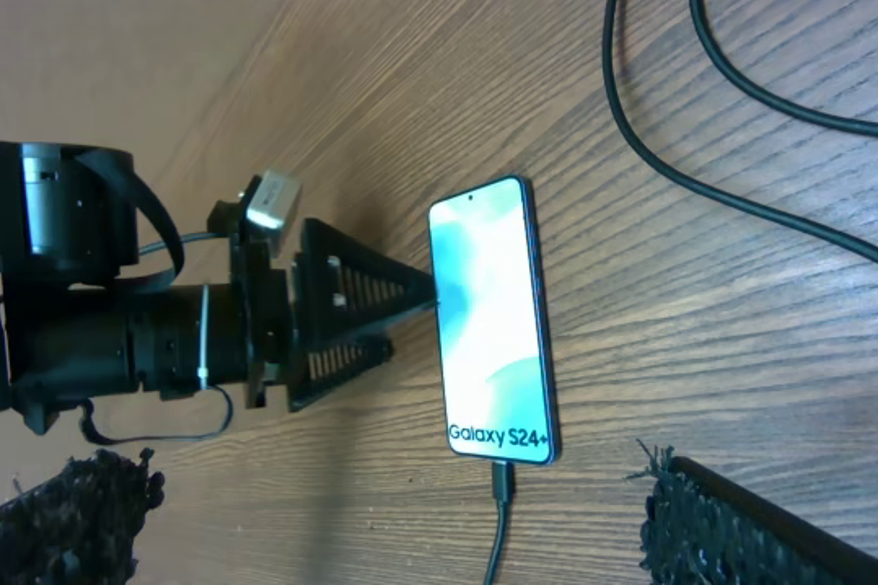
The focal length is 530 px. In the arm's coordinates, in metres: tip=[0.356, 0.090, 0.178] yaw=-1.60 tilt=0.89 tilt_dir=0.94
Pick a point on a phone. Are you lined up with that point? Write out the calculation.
Phone: at (496, 347)
Where the gripper would land if it went straight down: (717, 381)
Offset right in the image ≈ -0.112 m
Offset up in the image ≈ 0.009 m
Image right, in the arm's axes = (cos(yaw), sin(yaw)) = (cos(-1.60), sin(-1.60)) = (-0.029, -1.000)
Image up, in the arm's axes = (-sin(yaw), cos(yaw)) = (1.000, -0.029)
Move = offset right × image right + offset up × image up = -0.112 × (-0.029, -1.000) + 0.009 × (1.000, -0.029) = (0.012, 0.112) m
New position = tip + move = (0.356, 0.090) + (0.012, 0.112) = (0.368, 0.202) m
Distance to move = √(0.012² + 0.112²) = 0.113 m
Lined up (within 0.02 m)? 0.113 ≥ 0.02, so no
